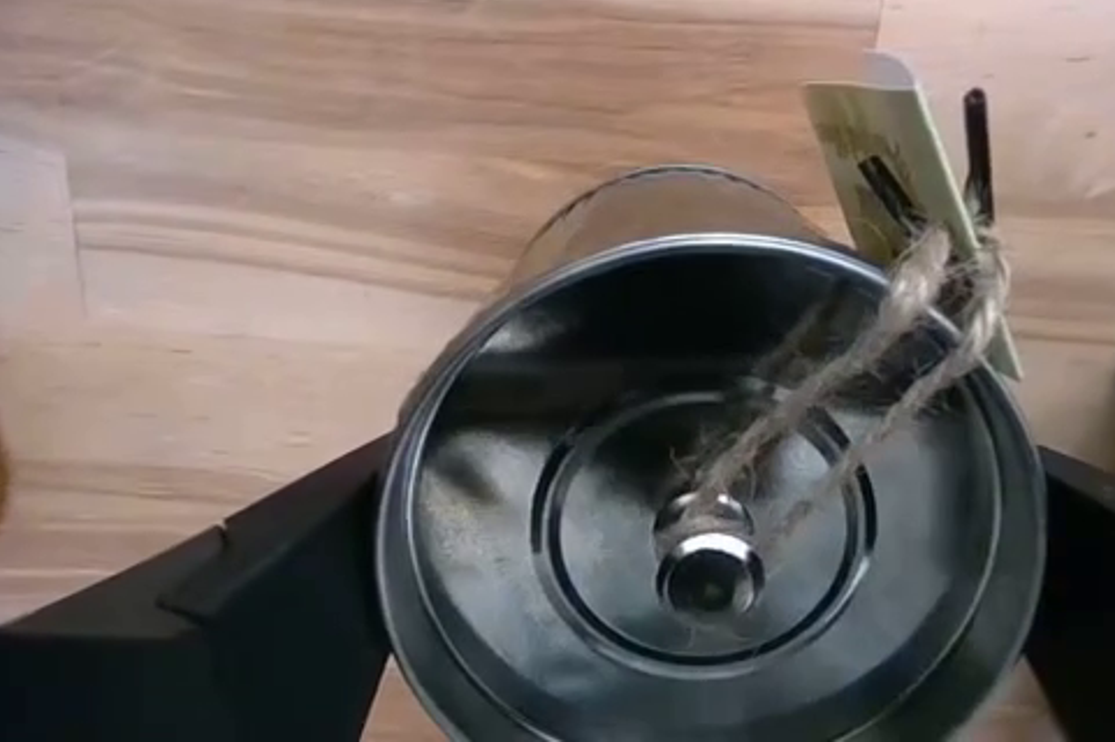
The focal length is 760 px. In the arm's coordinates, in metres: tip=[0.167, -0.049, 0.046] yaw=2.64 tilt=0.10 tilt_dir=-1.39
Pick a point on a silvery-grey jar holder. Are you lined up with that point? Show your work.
Silvery-grey jar holder: at (717, 513)
Where the gripper would land: (709, 455)
Error right in the picture ≈ 0.000 m
Error up in the picture ≈ 0.006 m (measured parallel to the ground, though from here the point appears below the landing spot)
Picture right, in the arm's axes = (cos(yaw), sin(yaw)) = (cos(2.64), sin(2.64)) = (-0.877, 0.481)
Picture up, in the arm's axes = (-sin(yaw), cos(yaw)) = (-0.481, -0.877)
Move = error right × picture right + error up × picture up = 0.000 × (-0.877, 0.481) + 0.006 × (-0.481, -0.877) = (-0.003, -0.005) m
New position = tip + move = (0.167, -0.049) + (-0.003, -0.005) = (0.164, -0.054) m
Distance to move = √((-0.003)² + (-0.005)²) = 0.006 m
Lined up (within 0.02 m)? 0.006 < 0.02, so yes
